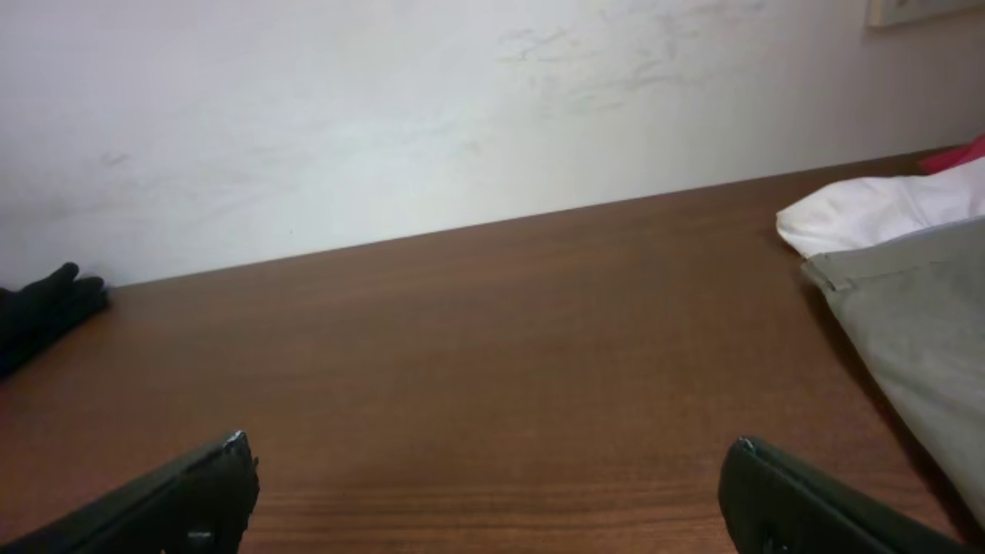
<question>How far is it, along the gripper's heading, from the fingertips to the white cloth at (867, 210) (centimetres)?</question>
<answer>Approx. 31.6 cm.</answer>
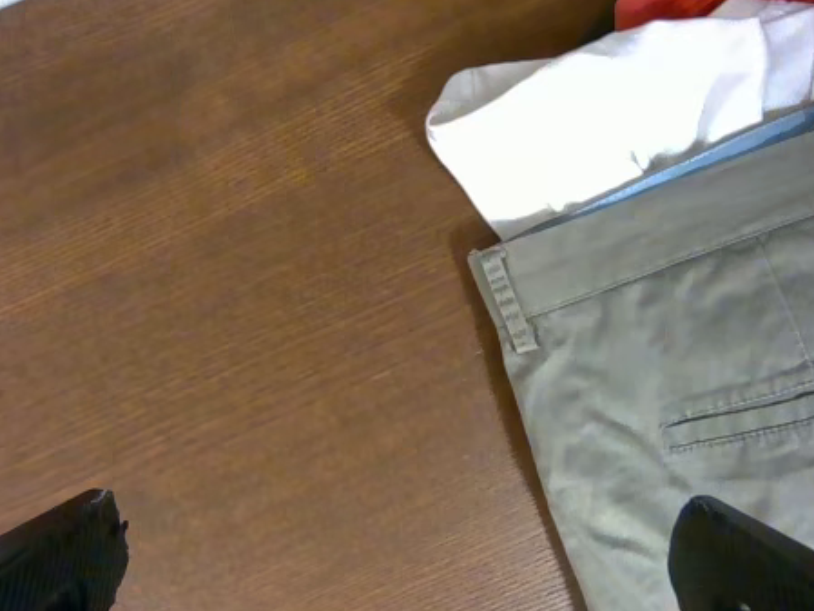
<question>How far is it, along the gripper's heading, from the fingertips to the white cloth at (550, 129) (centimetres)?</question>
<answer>Approx. 20.7 cm.</answer>
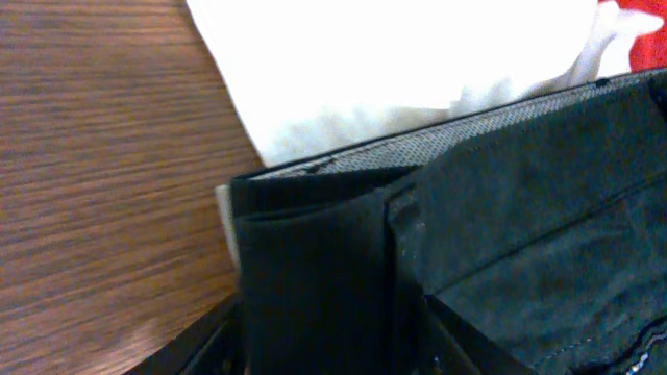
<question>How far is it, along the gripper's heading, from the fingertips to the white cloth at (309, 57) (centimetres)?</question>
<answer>Approx. 4.9 cm.</answer>
